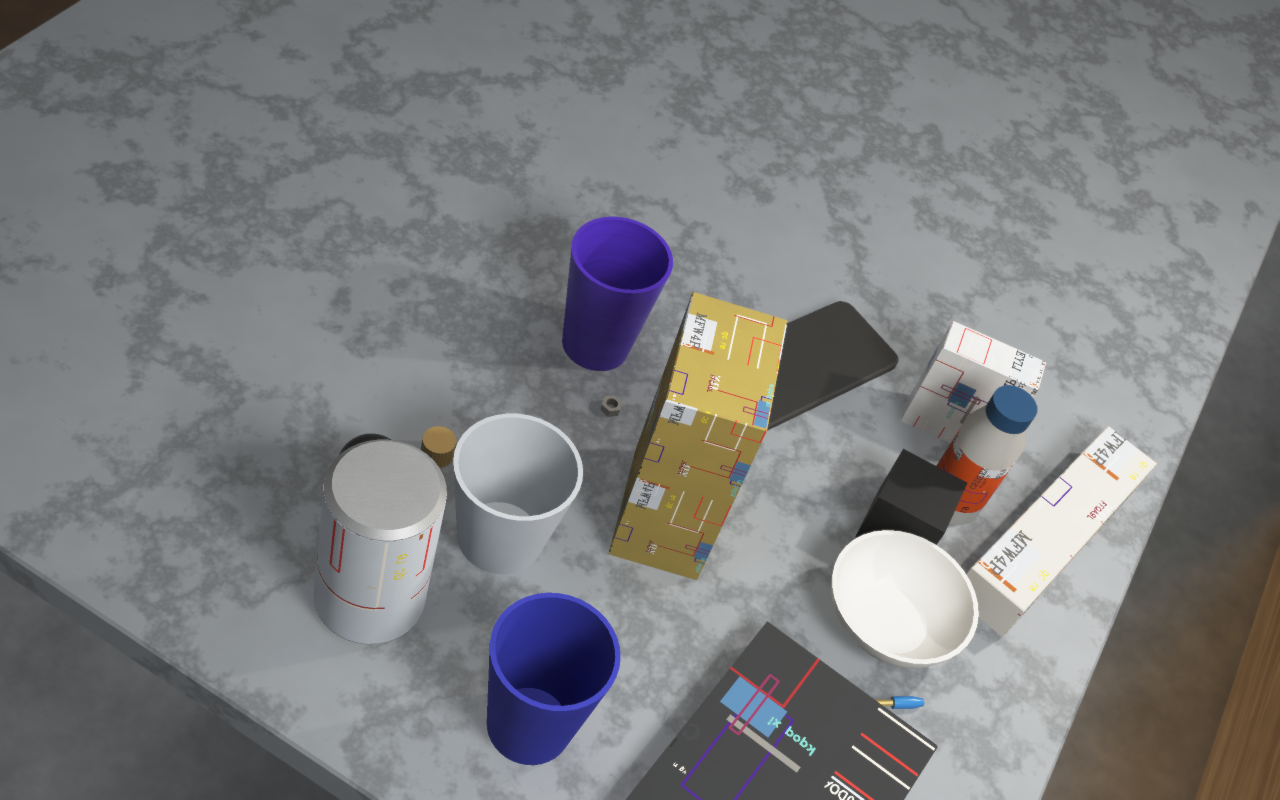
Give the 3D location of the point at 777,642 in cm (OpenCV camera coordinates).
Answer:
(8.4, 14.9, 92.2)

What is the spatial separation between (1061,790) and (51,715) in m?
1.161

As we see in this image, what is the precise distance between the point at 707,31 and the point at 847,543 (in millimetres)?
528

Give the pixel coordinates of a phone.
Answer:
[826, 360]

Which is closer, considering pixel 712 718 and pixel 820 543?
pixel 712 718

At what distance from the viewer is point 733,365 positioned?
86.3cm

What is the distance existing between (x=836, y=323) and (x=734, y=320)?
25.3cm

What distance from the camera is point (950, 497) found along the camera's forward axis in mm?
989

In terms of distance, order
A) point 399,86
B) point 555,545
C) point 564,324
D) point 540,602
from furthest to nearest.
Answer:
point 399,86, point 564,324, point 555,545, point 540,602

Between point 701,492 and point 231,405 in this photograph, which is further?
point 231,405

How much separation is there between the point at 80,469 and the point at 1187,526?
64.55 inches

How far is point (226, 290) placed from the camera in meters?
1.026

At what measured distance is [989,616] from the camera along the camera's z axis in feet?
3.233

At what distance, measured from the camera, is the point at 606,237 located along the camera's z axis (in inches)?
40.31

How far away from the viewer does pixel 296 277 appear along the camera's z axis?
3.434 ft

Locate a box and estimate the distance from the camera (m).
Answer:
(966, 380), 1.034 m

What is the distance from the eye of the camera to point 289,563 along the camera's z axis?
908 mm

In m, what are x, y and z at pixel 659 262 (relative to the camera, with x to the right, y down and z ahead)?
(0.013, -0.093, 1.017)

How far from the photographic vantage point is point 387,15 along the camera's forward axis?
1239mm
